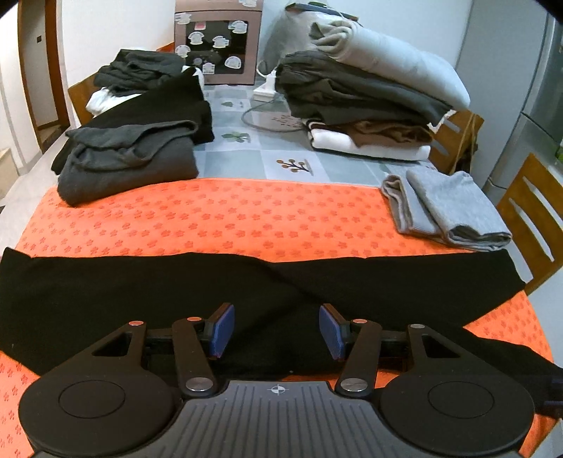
> From the camera, how far is point (x=193, y=309)? Tell me briefly.
The z-distance from the camera to point (x=193, y=309) is 23.2 cm.
> From the camera, how far is point (x=390, y=178)? Tell me briefly.
The z-distance from the camera to point (x=390, y=178) is 38.9 cm.
> From the camera, how far is point (x=78, y=183)? Tell me briefly.
The z-distance from the camera to point (x=78, y=183) is 28.3 cm.
> From the camera, how far is point (x=475, y=78)? Tell me briefly.
The z-distance from the camera to point (x=475, y=78) is 82.0 cm.
> From the camera, how far is point (x=478, y=92)? Tell me briefly.
The z-distance from the camera to point (x=478, y=92) is 83.3 cm.
> From the camera, how far is point (x=425, y=245)? Tell me briefly.
The z-distance from the camera to point (x=425, y=245) is 33.6 cm.
> I want to know how far point (x=298, y=39) is from the camera. Tell me briefly.
The camera sees point (x=298, y=39) at a depth of 61.2 cm.
